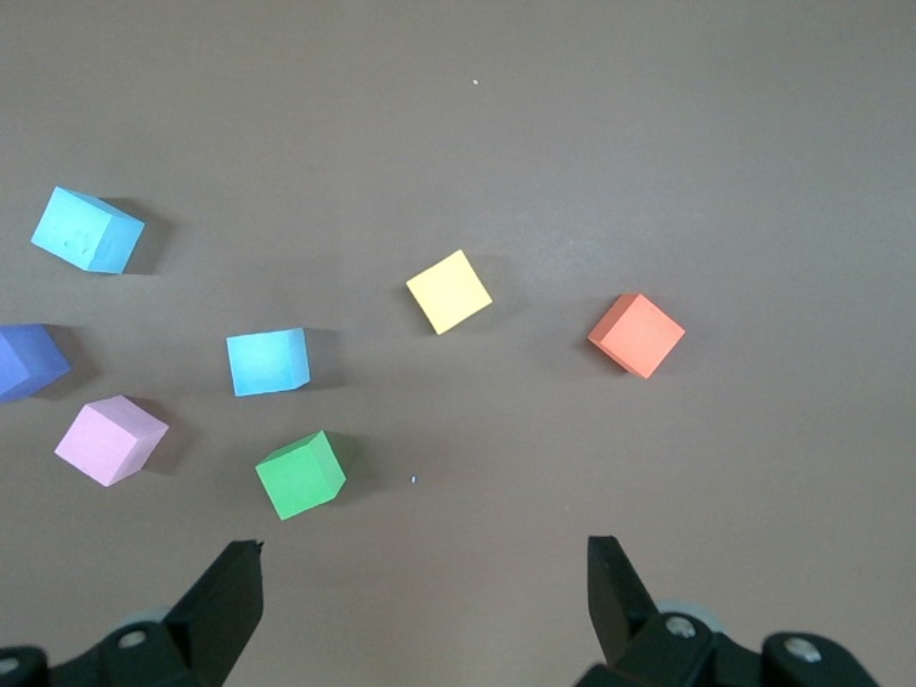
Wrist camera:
Query: If I'm looking through this camera, how far away is the green block, in millimeters? No need to be exact.
Result: approximately 550 millimetres
Query: How far left/right must the TCP travel to sit in line with the green block, in millimeters? No need to be exact.
Result: left by 144 millimetres
